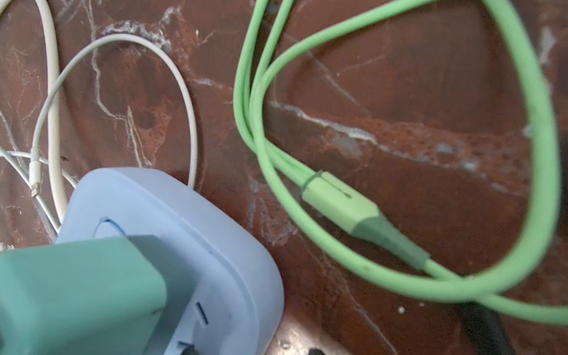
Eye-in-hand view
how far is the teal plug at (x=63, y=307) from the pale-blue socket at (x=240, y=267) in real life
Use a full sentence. A straight line from the pale-blue socket at (x=240, y=267) to the teal plug at (x=63, y=307) would be 50 mm long.
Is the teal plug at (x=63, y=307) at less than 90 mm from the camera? yes
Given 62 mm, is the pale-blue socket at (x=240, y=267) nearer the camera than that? no
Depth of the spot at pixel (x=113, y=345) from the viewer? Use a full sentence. The camera is separated from the spot at pixel (x=113, y=345) by 61 mm.
